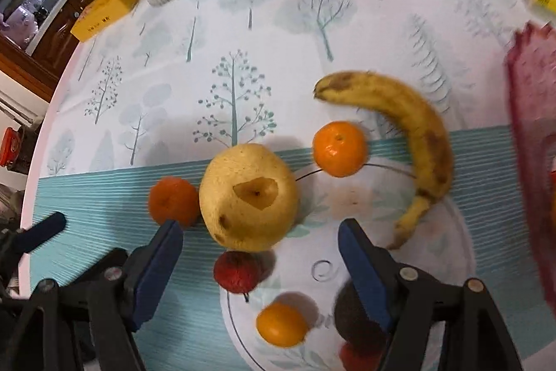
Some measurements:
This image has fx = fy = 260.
From the camera's viewpoint, would 'go left of the dark avocado' be a good hint for finding the red lychee?
Answer:
yes
From the camera's view, the spotted banana is not on which side of the red lychee: left or right?
Answer:
left
If the camera pans left, does the spotted banana leave the frame earlier or later than whatever is at the centre right now?
Answer:
earlier
If the white plate at pixel column 443, row 238 gets towed away from the middle of the image, which side goes last, right or left?
Answer:
left
